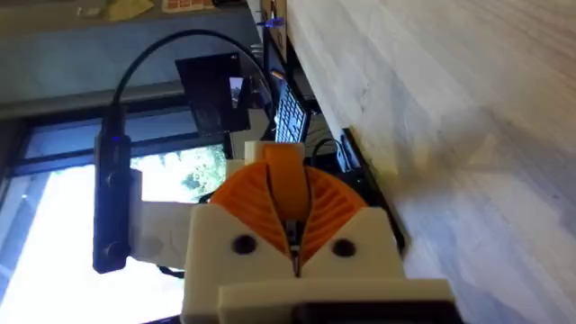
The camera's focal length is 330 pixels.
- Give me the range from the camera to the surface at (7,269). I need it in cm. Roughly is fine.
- 253 cm
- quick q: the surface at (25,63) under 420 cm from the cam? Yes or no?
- yes
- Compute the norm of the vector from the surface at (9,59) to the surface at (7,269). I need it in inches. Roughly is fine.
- 65 in
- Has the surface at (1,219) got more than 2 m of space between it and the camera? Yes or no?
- yes
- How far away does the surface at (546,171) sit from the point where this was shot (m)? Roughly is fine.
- 0.18 m
